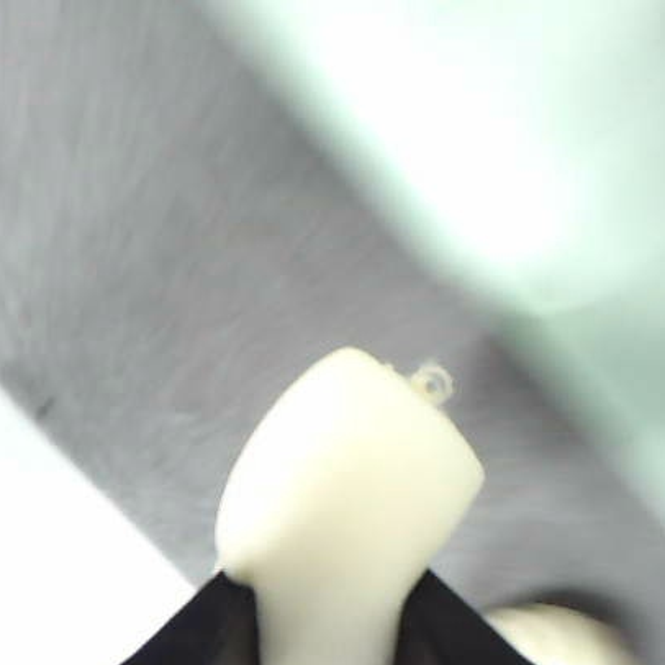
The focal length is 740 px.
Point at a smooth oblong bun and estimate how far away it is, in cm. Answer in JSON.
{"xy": [356, 475], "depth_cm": 10.2}
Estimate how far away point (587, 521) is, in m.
0.229
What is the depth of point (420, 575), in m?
0.107
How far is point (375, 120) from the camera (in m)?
0.199
